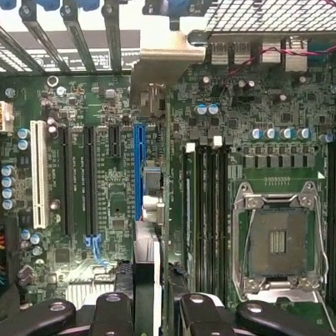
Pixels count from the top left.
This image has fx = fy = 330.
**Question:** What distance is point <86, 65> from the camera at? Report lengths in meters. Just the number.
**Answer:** 0.24

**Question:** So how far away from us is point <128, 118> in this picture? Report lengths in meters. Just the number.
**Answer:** 0.27

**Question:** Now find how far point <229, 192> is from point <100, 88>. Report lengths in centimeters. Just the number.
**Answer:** 14

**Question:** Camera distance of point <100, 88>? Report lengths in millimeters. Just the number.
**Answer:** 265

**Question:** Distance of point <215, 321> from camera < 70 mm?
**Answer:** Nope.

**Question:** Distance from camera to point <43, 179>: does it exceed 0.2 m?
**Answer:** Yep.

